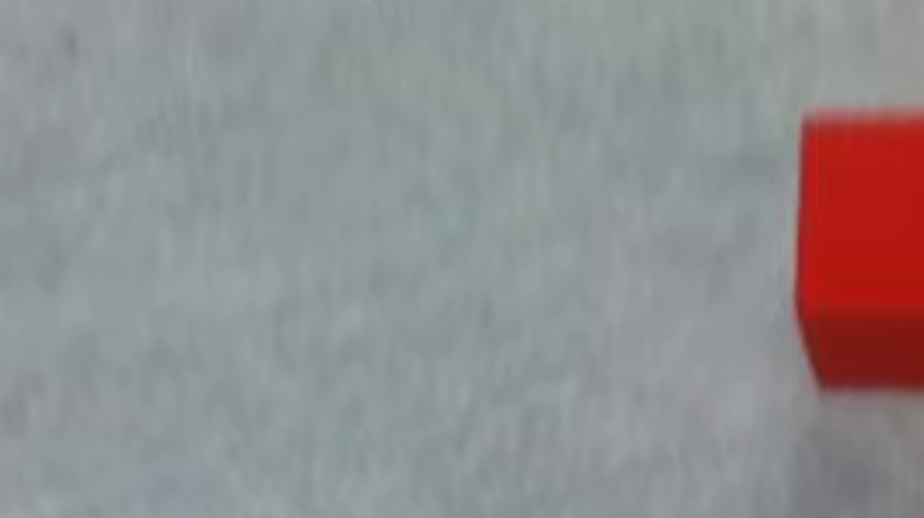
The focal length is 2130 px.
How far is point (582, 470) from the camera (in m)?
0.325
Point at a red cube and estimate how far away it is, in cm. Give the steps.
Position in the image: (911, 243)
Endpoints: (913, 113), (913, 386)
Size in the image = 386 − 113 = 273 px
Real size ≈ 4.2 cm
Distance from the camera = focal length × real size ÷ size in the image = 2130 × 4.2 ÷ 273 = 32.8 cm
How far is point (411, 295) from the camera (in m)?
0.343
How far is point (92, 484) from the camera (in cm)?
33.5
